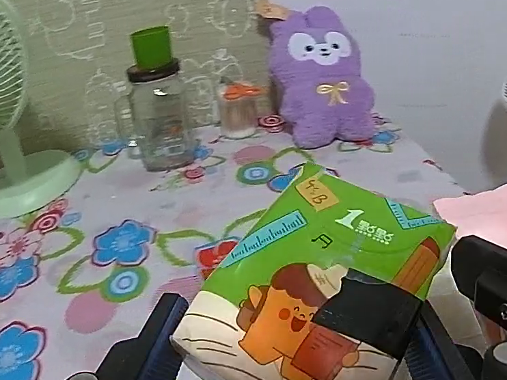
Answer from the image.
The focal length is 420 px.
Hey, how wide's the purple plush rabbit?
=> around 12.7 cm
I want to know how far the pink pack at (494, 215) is from the camera.
=> around 14.3 cm
Order the purple plush rabbit and the flowered tablecloth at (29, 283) by distance to the camera: which is closest?
=> the flowered tablecloth
Which one's nearer, the small jar or the green tissue pack at (323, 270)?
=> the green tissue pack
